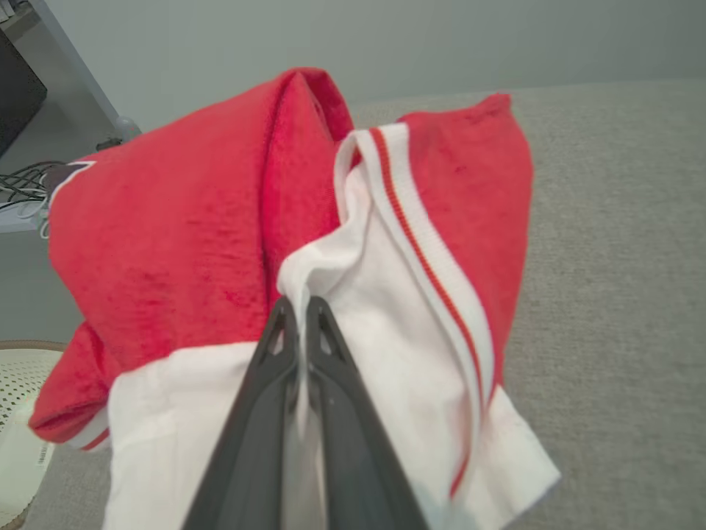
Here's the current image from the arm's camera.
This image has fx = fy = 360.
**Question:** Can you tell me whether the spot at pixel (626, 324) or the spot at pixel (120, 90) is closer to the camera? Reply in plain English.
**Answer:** Pretty sure it's the spot at pixel (626, 324).

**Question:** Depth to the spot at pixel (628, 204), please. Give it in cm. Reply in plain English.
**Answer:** Somewhere near 20.2 centimeters.

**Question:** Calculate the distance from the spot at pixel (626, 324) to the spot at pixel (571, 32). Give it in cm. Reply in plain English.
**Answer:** About 45.4 centimeters, straight-line.

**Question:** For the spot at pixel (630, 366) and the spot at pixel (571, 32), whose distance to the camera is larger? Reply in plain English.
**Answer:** The spot at pixel (571, 32), I'd say.

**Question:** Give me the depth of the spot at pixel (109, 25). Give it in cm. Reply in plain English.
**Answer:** It's about 46.4 centimeters away.

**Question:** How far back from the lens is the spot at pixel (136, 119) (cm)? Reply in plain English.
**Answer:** About 58.5 centimeters from the camera.

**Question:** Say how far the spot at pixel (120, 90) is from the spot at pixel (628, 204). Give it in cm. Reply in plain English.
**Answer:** I get 66.7 centimeters.

